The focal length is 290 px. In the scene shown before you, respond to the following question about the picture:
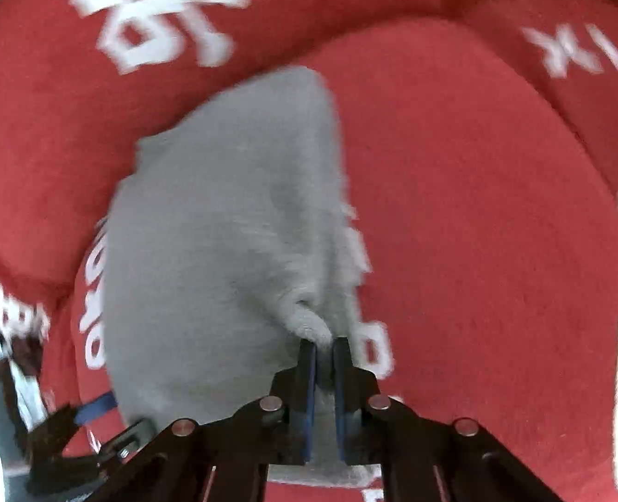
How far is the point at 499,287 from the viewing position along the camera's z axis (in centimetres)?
12.1

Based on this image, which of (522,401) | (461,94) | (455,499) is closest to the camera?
(455,499)

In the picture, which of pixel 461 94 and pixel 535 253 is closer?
pixel 535 253

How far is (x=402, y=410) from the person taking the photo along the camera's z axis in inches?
2.73

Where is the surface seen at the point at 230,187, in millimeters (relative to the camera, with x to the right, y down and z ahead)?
(-49, -40, 171)

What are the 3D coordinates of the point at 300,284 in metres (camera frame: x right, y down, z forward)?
(-0.004, 0.016, 0.137)

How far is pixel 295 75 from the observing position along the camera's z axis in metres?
0.185

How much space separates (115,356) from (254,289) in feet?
0.508

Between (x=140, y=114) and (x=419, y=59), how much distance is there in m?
0.250

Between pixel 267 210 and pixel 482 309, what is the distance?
12.6 centimetres

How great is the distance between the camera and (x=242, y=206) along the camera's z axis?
0.164 metres

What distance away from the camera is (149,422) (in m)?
0.158

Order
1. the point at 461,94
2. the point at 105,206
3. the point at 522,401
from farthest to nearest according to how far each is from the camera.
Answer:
the point at 105,206
the point at 461,94
the point at 522,401

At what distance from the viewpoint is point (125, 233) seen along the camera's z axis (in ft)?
0.696

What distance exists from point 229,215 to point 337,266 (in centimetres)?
7.1

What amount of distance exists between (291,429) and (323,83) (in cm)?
23.8

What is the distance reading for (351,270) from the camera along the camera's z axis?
14.7 centimetres

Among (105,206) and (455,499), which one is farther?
(105,206)

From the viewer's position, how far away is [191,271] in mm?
167

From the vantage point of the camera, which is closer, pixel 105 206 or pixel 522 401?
pixel 522 401

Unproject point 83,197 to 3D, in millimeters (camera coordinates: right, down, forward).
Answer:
(-279, -73, 268)

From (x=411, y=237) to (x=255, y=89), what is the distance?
157 mm

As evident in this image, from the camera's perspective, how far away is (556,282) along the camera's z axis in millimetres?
107
